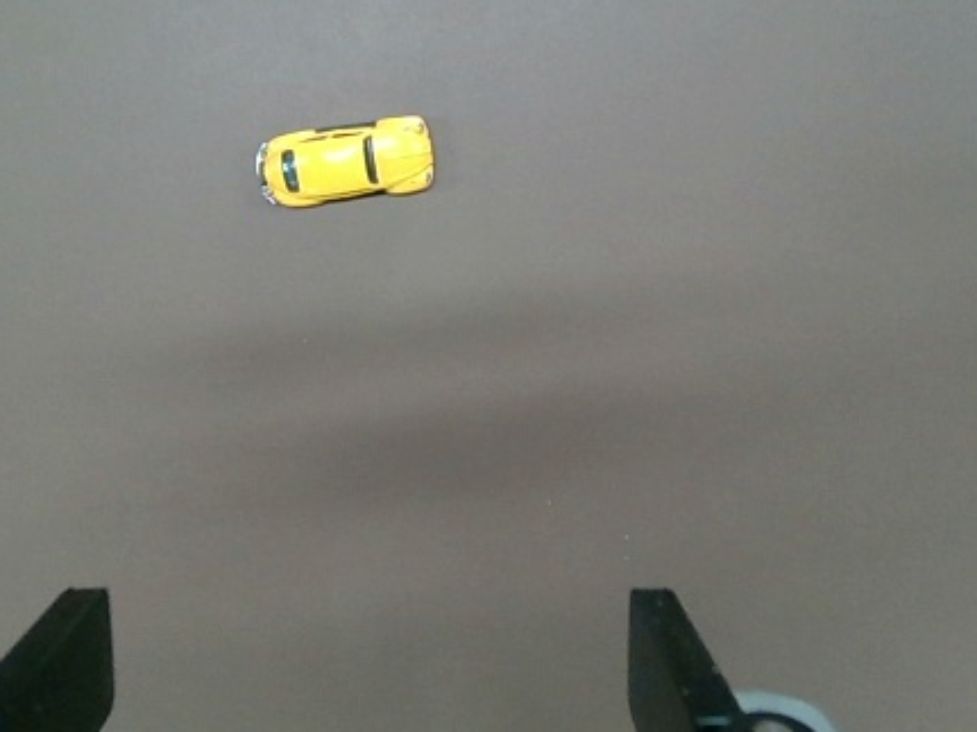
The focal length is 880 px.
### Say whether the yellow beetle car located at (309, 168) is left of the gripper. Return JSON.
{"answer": true}

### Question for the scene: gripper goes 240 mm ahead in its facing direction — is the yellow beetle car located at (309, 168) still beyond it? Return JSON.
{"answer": true}

